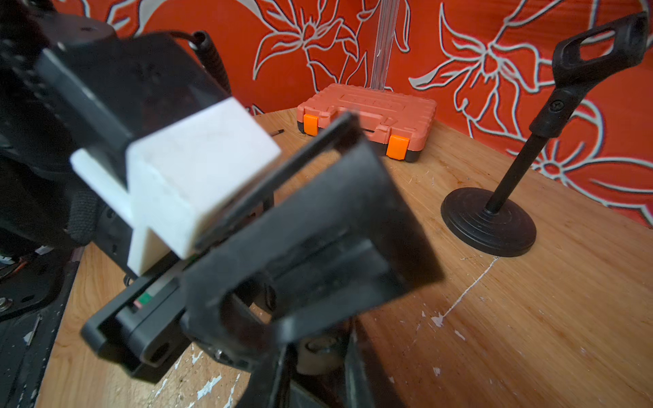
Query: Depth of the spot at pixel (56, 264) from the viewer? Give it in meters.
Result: 0.273m
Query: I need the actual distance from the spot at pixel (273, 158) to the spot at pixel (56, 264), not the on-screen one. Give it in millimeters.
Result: 378mm
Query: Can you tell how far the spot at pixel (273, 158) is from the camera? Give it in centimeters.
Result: 6.3cm
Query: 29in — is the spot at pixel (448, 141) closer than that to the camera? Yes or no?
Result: yes
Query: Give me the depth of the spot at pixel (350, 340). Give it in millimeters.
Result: 85mm
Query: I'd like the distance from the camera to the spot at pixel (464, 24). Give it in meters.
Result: 0.499m
